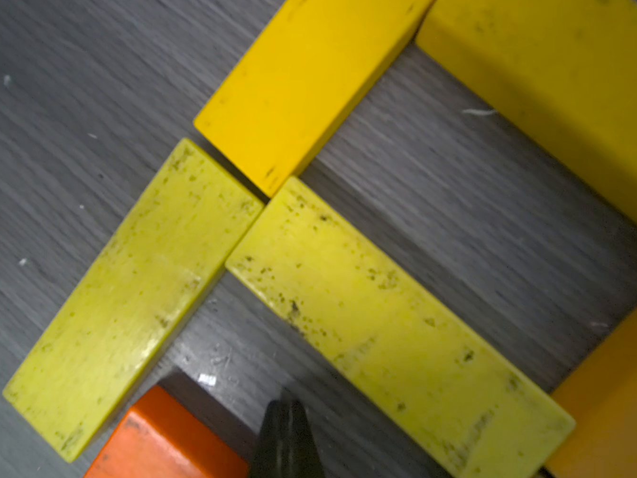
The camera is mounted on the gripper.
How far is the point at (234, 78) from me, looking through this camera (inches)?
Answer:
3.2 inches
how far is it the point at (302, 386) to the point at (150, 11)
I need it in inches.
Answer:
4.8 inches
Determine the distance from the point at (67, 200) to the point at (107, 26). I need it in inches.
Answer:
2.2 inches
Please tell me the depth of the point at (107, 26) as seen from the camera. I need it in inches.
Answer:
3.9 inches
what depth is the point at (150, 11) at
I need it in inches.
Answer:
3.9 inches
how far is the point at (545, 259) from the point at (7, 416) in real life
I need it in inches.
Answer:
7.0 inches
Along the viewing direction, how far away is the point at (7, 416) (inches)?
Answer:
4.0 inches
